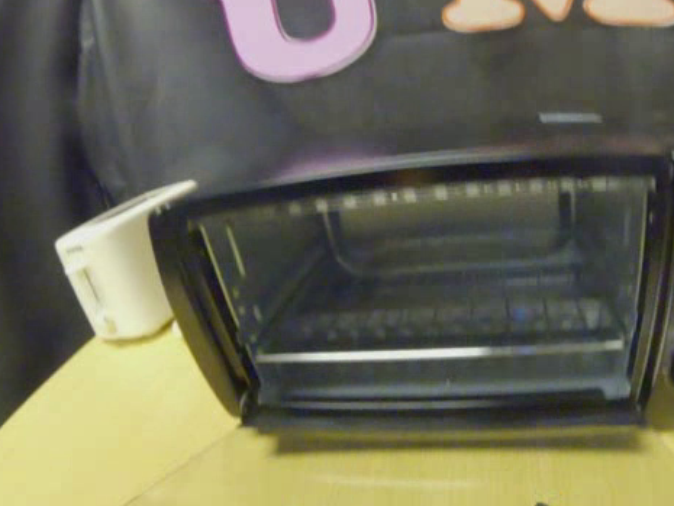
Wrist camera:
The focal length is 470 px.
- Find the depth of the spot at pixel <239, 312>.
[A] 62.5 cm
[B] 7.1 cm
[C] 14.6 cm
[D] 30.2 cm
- D
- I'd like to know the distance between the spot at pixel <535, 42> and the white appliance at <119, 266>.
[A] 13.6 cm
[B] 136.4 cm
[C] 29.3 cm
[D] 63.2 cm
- D
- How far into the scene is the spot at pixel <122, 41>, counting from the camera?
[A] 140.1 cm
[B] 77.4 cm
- B
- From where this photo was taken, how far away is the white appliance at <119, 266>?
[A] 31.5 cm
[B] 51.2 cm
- B
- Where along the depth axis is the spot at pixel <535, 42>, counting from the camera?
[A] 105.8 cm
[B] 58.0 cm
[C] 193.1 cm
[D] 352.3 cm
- B
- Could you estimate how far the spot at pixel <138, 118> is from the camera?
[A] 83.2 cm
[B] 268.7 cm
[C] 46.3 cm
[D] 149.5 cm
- A
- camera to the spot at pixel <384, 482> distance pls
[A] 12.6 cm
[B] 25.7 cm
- B
